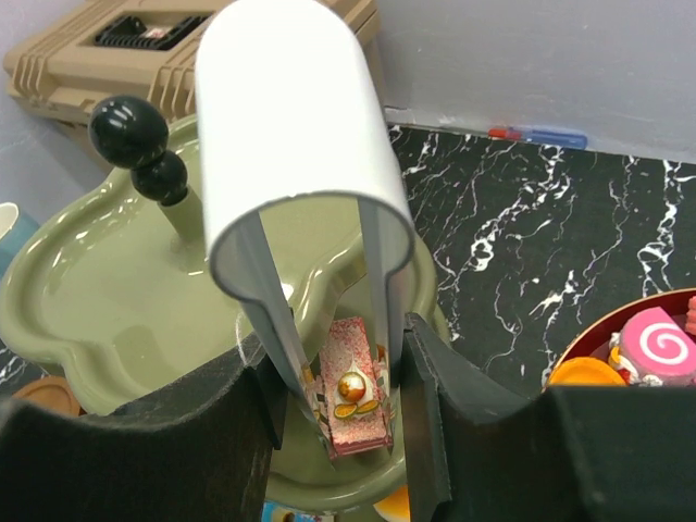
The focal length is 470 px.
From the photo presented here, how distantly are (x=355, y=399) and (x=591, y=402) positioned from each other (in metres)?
0.11

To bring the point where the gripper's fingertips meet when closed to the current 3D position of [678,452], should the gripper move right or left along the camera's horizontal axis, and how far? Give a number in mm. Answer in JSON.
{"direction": "right", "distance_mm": 23}

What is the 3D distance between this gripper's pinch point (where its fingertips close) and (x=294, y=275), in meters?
0.07

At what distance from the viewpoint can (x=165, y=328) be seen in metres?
0.21

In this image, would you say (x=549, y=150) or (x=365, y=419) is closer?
(x=365, y=419)

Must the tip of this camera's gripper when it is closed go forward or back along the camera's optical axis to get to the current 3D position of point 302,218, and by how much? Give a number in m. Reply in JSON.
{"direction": "forward", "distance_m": 0.081}

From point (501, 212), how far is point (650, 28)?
0.22 metres

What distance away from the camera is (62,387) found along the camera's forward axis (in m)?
0.49

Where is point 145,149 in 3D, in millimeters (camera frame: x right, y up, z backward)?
(-80, 44, -189)

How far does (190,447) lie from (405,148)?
59.9 cm

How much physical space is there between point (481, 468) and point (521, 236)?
0.47 m

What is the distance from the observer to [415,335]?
0.12 metres

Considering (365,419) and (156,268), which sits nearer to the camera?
(365,419)

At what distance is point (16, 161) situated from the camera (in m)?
0.67

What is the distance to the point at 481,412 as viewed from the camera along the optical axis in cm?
6.5

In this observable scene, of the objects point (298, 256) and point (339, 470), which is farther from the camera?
point (339, 470)

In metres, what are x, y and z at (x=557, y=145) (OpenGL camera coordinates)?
(0.251, 0.139, -0.554)

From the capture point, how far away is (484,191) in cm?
54.0

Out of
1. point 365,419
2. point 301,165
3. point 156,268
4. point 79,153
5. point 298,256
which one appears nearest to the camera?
point 301,165

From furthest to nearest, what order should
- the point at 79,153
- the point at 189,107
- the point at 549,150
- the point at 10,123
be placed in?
the point at 79,153, the point at 10,123, the point at 549,150, the point at 189,107

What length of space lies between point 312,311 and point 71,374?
0.10 m

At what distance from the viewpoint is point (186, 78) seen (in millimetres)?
431

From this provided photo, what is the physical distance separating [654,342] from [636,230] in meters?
0.15

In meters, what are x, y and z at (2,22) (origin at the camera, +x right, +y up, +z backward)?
(-0.437, 0.303, -0.616)

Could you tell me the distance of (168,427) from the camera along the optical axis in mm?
57

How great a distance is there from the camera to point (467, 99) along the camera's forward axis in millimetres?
602

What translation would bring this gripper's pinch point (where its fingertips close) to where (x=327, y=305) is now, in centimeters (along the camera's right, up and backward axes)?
(-0.7, 0.2, -4.0)
